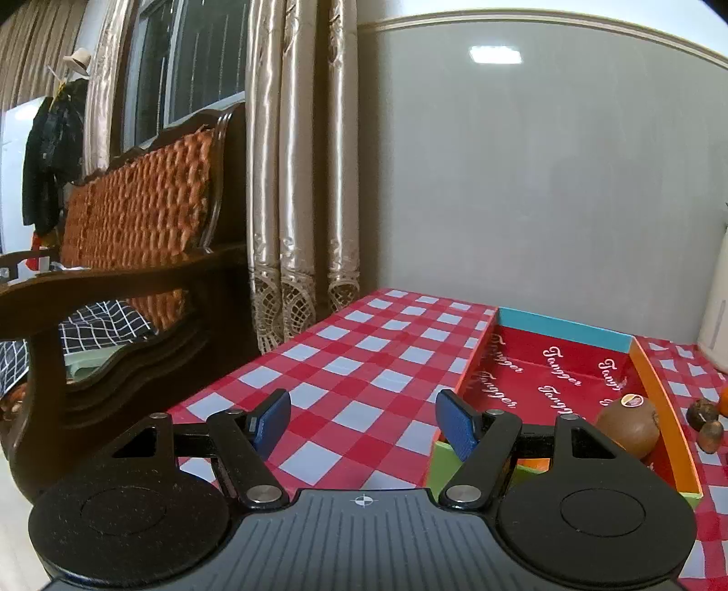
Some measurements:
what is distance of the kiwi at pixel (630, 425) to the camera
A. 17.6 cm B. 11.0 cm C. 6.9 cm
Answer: A
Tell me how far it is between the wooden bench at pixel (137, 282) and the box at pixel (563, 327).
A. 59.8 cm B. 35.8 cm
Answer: A
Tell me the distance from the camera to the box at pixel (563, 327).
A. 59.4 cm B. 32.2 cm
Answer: B
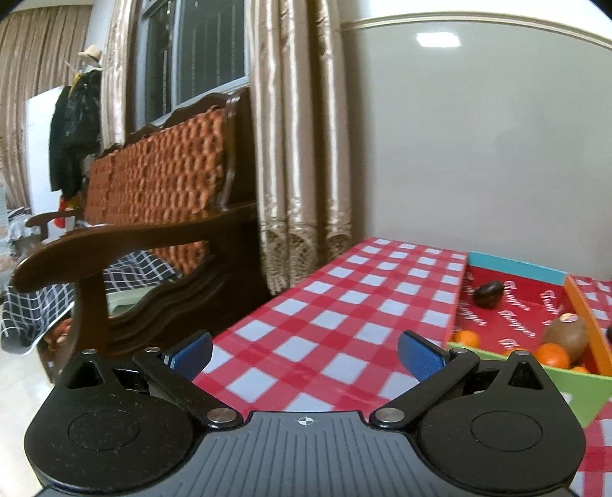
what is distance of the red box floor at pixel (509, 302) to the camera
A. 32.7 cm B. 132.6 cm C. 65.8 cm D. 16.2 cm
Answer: A
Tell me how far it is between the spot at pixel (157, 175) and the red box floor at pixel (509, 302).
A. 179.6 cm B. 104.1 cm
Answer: B
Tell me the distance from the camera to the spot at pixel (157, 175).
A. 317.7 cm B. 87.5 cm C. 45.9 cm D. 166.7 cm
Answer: B
